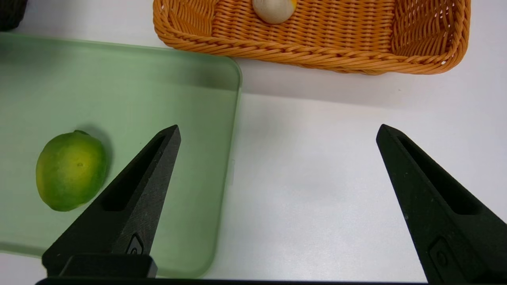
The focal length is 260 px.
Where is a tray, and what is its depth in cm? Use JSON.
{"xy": [222, 118], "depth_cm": 31.9}
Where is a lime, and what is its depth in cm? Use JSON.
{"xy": [71, 170], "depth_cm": 25.6}
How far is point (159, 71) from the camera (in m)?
0.33
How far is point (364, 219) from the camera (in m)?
0.29
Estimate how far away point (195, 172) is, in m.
0.31
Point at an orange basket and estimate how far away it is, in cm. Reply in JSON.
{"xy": [317, 51], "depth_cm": 23.6}
